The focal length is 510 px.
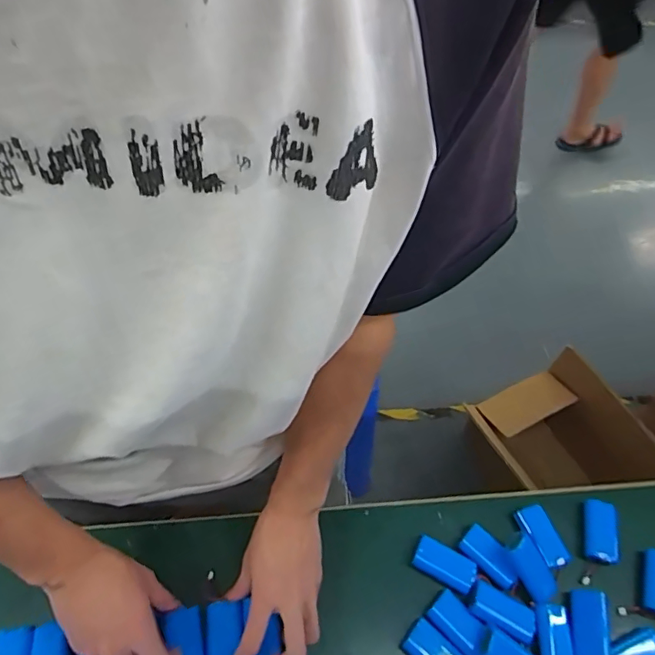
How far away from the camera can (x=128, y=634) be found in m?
0.442

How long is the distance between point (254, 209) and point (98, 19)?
0.314 ft

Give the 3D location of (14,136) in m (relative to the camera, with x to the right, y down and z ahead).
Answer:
(-0.114, -0.070, 0.185)

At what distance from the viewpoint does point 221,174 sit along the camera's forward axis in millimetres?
219

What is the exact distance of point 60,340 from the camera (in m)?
0.272

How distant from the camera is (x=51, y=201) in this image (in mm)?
210

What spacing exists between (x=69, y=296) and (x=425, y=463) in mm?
1311

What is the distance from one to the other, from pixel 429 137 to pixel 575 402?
3.540 feet

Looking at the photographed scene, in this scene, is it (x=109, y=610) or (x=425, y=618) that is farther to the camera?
(x=425, y=618)

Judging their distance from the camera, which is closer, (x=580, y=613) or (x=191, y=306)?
(x=191, y=306)

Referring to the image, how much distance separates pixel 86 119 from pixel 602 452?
120.1 cm

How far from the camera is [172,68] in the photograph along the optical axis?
178mm

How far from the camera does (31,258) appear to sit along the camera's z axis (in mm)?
229

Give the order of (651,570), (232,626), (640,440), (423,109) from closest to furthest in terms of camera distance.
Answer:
(423,109) → (232,626) → (651,570) → (640,440)

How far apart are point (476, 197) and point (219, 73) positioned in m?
0.202

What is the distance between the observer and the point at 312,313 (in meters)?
0.295

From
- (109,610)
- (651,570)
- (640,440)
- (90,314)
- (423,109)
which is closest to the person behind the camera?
(423,109)

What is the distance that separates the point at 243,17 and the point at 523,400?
1.275 metres

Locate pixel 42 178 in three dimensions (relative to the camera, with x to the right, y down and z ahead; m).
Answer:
(-0.113, -0.059, 0.202)

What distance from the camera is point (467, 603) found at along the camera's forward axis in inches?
21.39

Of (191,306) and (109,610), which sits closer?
(191,306)

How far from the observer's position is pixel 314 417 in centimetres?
45.6

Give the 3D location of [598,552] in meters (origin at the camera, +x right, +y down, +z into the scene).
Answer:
(0.310, 0.257, 0.579)
